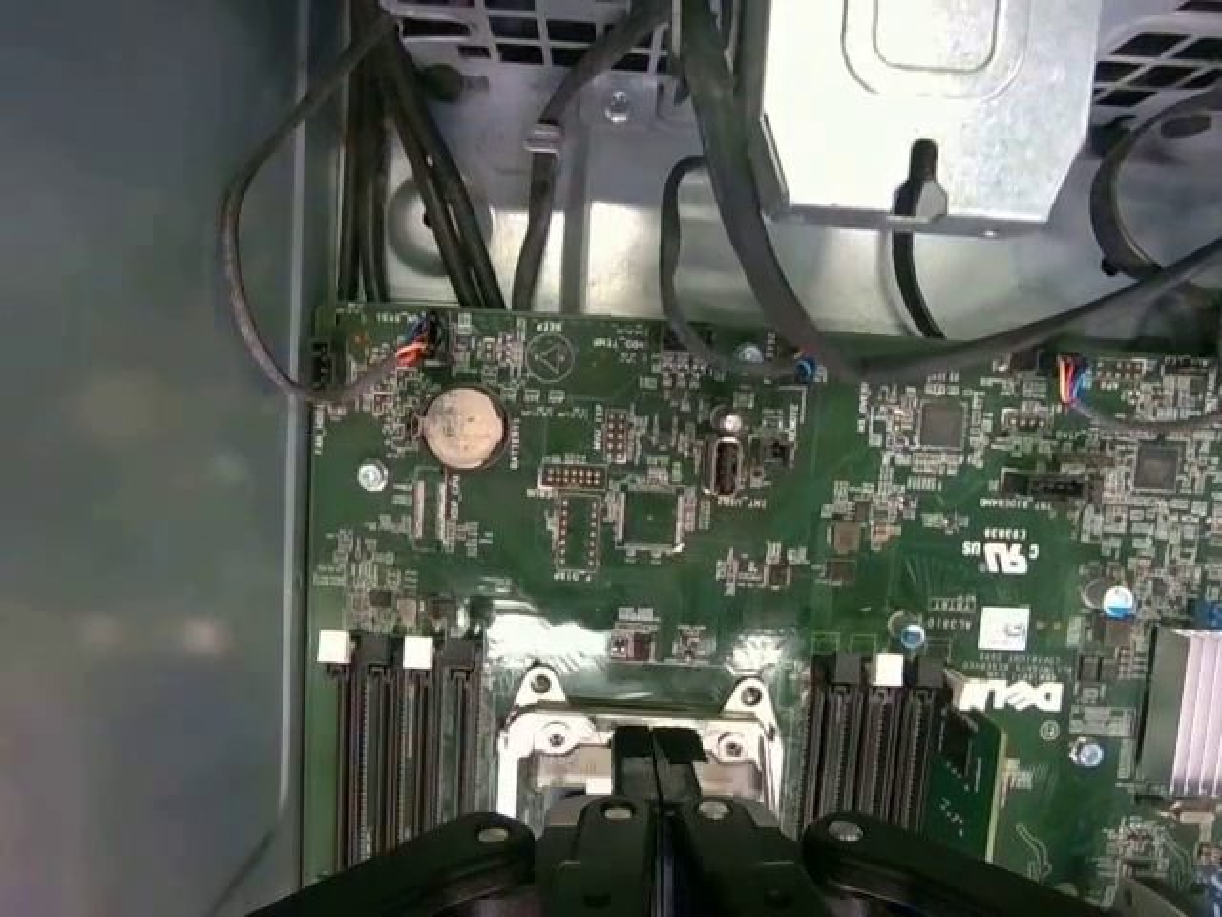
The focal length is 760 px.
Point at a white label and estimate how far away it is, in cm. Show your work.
Location: (1003, 625)
Endpoints: (980, 628), (1028, 628)
Size in the image = 1028 - 980 = 48 px
Actual size: about 1.3 cm
Depth = focal length * actual size / size in the image = 760 * 1.3 / 48 = 20.6 cm
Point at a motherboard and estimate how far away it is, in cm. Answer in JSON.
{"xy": [923, 602], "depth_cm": 20.3}
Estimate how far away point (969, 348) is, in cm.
18.8
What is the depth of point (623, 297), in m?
0.208
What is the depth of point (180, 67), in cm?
13.2
